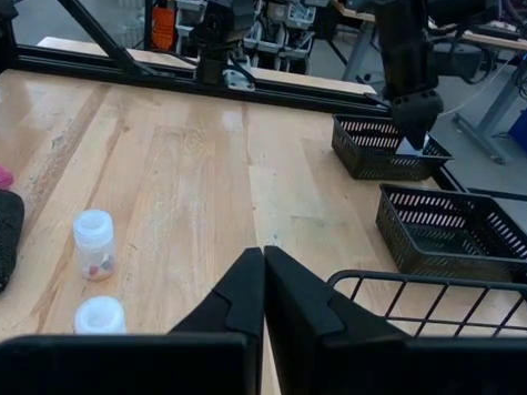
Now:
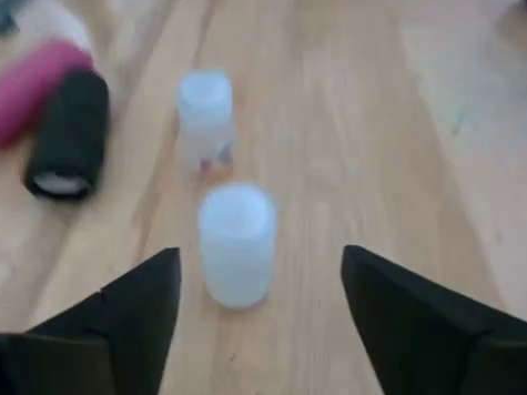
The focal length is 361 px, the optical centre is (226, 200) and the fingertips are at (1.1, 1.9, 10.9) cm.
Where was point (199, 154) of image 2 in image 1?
[88, 263]
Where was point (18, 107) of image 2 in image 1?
out of view
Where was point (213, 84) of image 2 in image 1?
[100, 220]
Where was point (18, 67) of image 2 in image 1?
out of view
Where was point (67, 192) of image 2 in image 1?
out of view
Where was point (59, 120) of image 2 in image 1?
out of view
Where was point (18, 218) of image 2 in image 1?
out of view
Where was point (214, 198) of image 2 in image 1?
[89, 305]
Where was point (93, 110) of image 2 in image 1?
[10, 227]
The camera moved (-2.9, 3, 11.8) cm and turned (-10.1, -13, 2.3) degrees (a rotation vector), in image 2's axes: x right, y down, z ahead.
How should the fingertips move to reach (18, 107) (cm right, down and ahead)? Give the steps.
Same point in image 1: out of view, so can't triangulate
Estimated depth ≈ 25.2 cm
Right of the camera ≈ -14.7 cm
Down from the camera ≈ -6.6 cm
Offset = (right, down, depth) - fingertips = (-14.7, -6.6, 25.2) - (1.1, 1.9, 10.9) = (-15.8, -8.5, 14.3) cm
Between the fingers? no
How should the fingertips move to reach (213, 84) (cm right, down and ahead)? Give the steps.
Same point in image 1: (100, 220)
Lens distortion: small
Corrected for the turn = (100, 220) rotated by (10.1, 13, -2.3) degrees = (186, 160)
Disparity in y = 160 - 84 = 76 px
Pixels from centre = 160 - 200 = -40 px
Depth = (focal length · move down - pixels from centre · move ahead) / disparity = (361 · 3 - (-40) · 11.8) / 76 = (1083 - (-472)) / 76 = 1555 / 76 = 20.5 cm
Right of the camera = (x - centre x) · depth / focal length = (213 - 226) · 20.5 / 361 = -0.7 cm
Down from the camera = (y - centre y) · depth / focal length = (84 - 200) · 20.5 / 361 = -6.6 cm
Offset = (right, down, depth) - fingertips = (-0.7, -6.6, 20.5) - (1.1, 1.9, 10.9) = (-1.8, -8.5, 9.6) cm
Between the fingers? no
